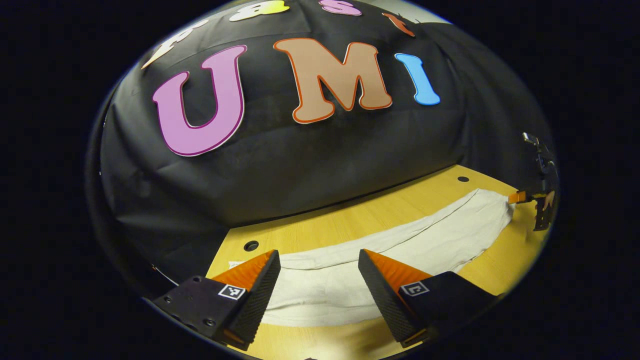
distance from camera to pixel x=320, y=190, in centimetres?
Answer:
That's 50.4 cm.
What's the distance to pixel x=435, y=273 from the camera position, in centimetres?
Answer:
Estimated at 19.5 cm.
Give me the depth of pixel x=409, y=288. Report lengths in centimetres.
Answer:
I'd say 6.3 cm.
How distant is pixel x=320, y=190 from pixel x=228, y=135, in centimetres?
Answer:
My estimate is 32.6 cm.
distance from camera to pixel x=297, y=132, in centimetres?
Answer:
39.1 cm from the camera.
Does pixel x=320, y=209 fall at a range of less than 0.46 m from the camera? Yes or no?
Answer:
no
